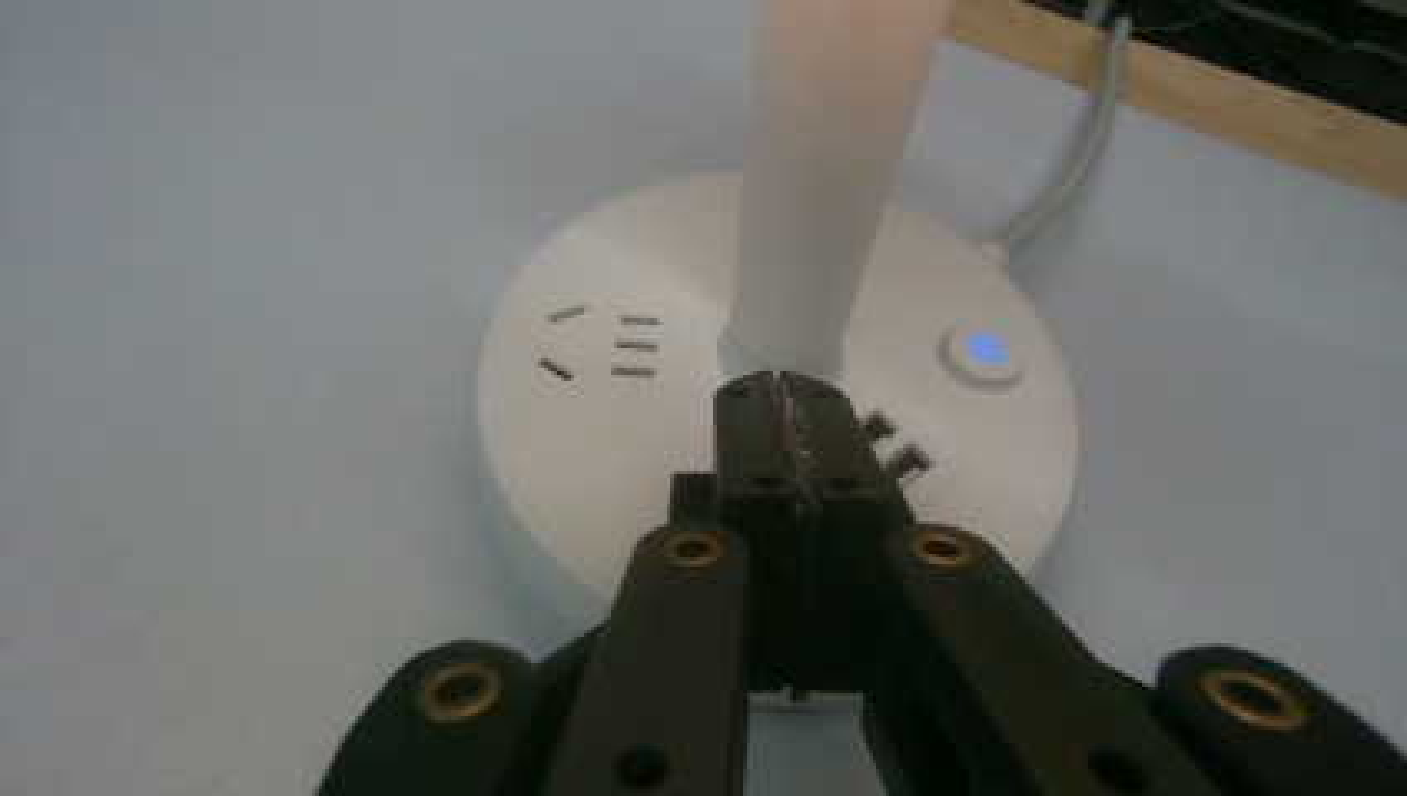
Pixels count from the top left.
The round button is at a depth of 14 cm.
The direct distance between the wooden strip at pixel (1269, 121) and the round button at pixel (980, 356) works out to 26 cm.
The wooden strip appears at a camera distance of 30 cm.
